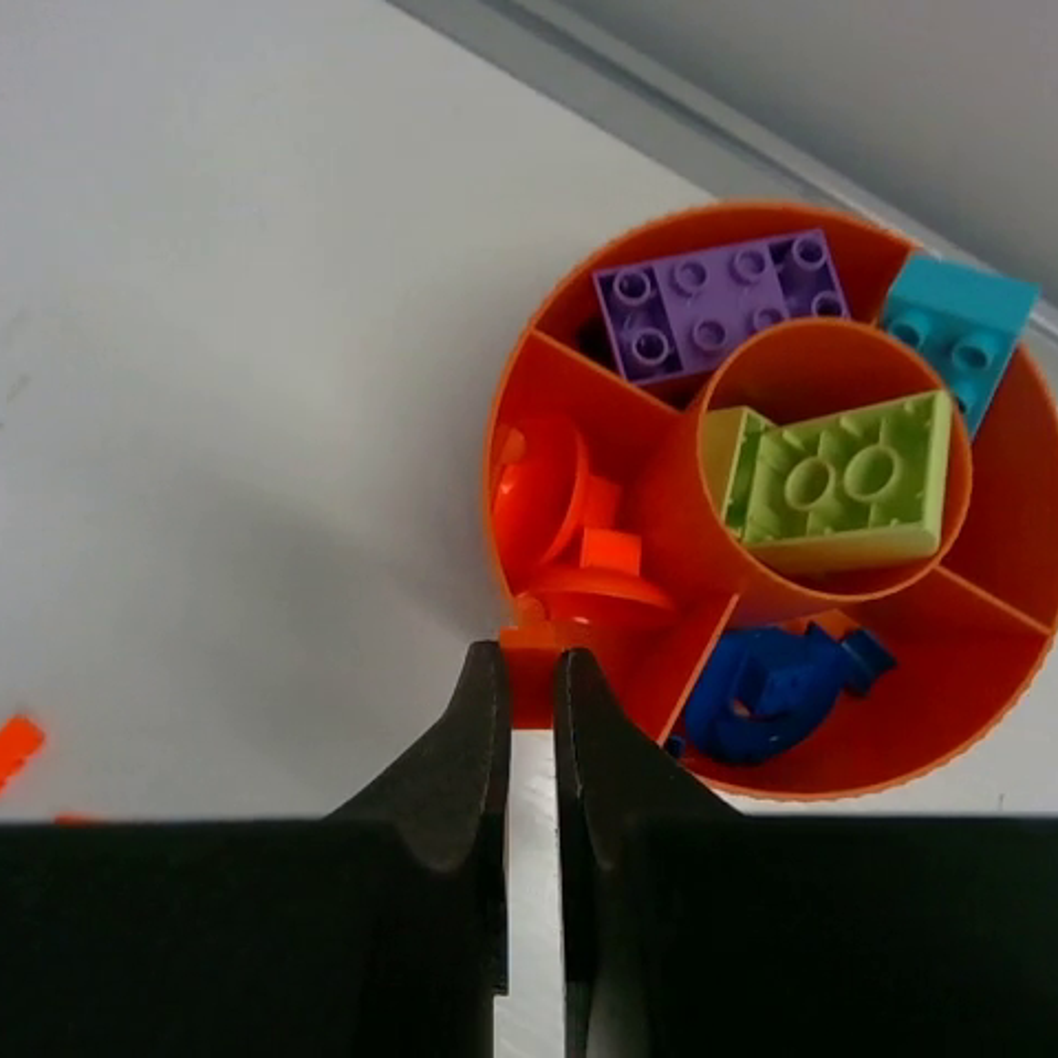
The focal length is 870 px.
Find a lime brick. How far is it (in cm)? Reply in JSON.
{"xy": [834, 474], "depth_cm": 19.6}
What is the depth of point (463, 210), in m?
0.313
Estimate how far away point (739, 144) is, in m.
0.347
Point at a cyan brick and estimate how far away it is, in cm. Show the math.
Location: (959, 331)
Edges: (884, 305), (1008, 362)
Span in the image = √((1008 - 884)² + (362 - 305)²) = 136 px
Physical span ≈ 3.2 cm
Depth = focal length × physical span / span in the image = 870 × 3.2 / 136 = 20.5 cm
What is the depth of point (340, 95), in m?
0.316
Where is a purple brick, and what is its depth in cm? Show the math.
Location: (724, 298)
Edges: (607, 332), (840, 287)
Span in the image = √((840 - 607)² + (332 - 287)²) = 237 px
Physical span ≈ 6.3 cm
Depth = focal length × physical span / span in the image = 870 × 6.3 / 237 = 23.1 cm
